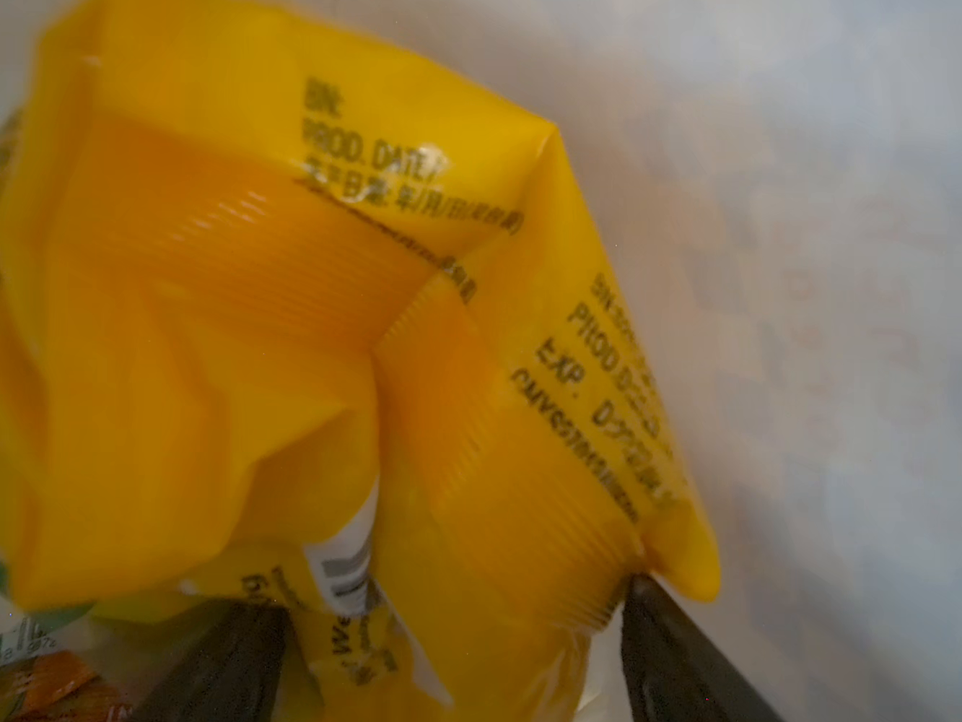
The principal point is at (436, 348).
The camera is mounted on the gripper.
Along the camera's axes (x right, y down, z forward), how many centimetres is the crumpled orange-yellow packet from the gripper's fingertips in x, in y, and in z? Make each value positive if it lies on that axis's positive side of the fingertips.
-2.7, -5.0, -3.6

